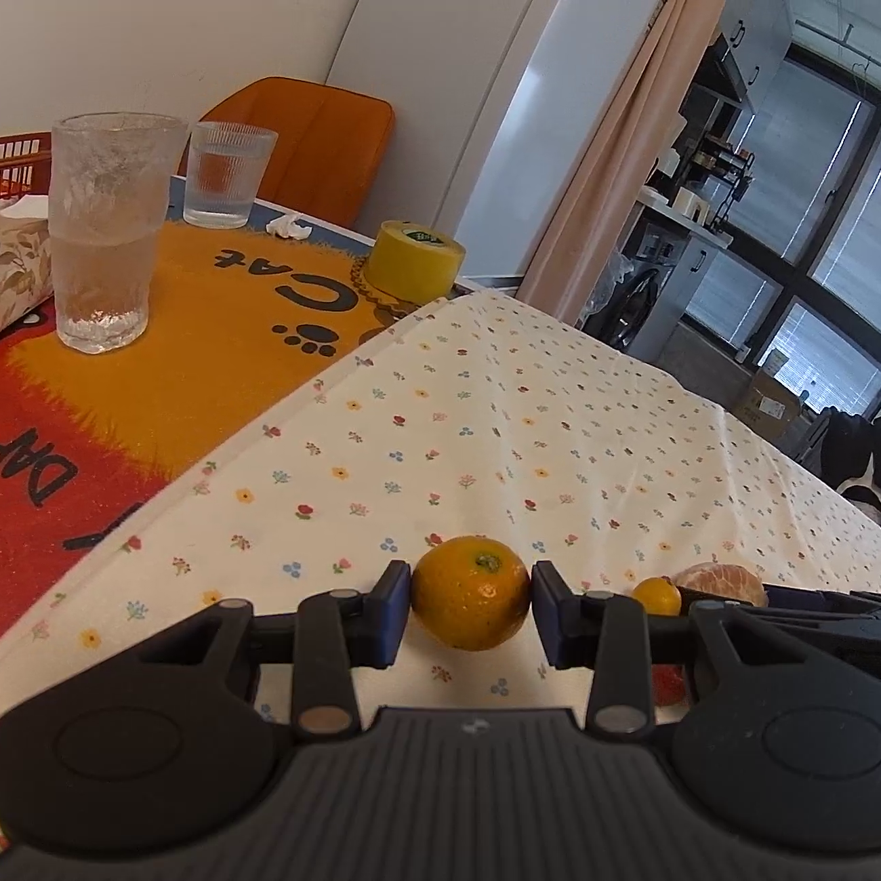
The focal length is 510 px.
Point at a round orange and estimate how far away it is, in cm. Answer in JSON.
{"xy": [470, 593], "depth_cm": 13.5}
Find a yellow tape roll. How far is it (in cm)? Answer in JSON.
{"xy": [415, 261], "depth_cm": 39.3}
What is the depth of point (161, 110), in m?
0.69
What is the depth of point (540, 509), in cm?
25.9
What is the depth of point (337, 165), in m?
0.81
